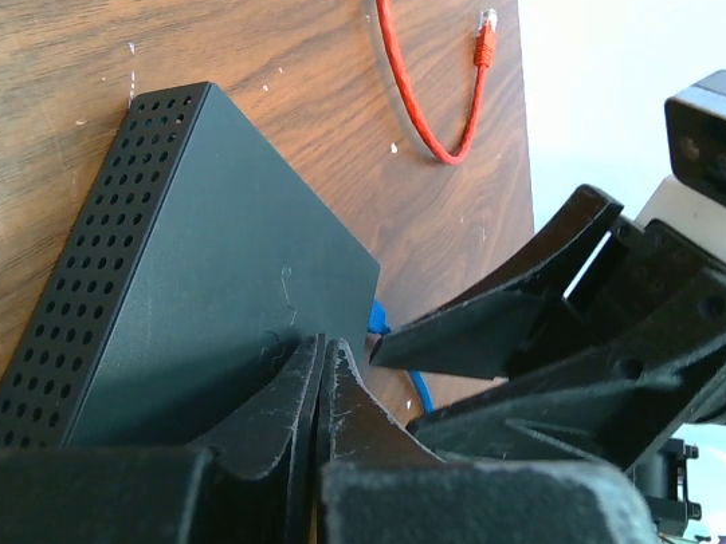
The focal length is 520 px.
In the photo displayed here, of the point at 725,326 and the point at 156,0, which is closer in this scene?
the point at 156,0

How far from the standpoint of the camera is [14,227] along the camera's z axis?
0.100 metres

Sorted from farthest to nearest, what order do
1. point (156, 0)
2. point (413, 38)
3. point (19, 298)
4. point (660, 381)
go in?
point (413, 38) > point (660, 381) > point (156, 0) > point (19, 298)

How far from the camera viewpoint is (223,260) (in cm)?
11.7

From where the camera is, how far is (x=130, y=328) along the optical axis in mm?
95

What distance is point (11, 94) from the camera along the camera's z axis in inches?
3.90

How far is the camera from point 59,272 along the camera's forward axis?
0.105 m

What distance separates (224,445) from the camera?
0.077 meters

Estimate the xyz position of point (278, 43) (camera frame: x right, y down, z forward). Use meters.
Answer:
(-0.029, -0.077, 0.175)

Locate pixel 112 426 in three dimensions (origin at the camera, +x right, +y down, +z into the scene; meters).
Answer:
(-0.045, 0.028, 0.093)

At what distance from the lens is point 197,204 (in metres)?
0.109

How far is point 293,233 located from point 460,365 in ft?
0.431

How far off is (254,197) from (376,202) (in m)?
0.125

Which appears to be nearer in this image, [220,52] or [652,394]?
[220,52]

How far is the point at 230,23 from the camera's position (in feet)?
0.502

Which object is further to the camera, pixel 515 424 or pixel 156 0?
pixel 515 424

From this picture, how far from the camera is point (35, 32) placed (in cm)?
10.3

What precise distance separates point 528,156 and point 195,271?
558 millimetres

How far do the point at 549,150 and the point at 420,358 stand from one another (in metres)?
0.486

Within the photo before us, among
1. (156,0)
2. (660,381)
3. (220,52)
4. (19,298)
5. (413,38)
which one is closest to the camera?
(19,298)

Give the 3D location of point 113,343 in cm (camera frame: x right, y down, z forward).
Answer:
(-4.5, 1.3, 9.2)

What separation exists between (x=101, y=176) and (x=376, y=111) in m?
0.154
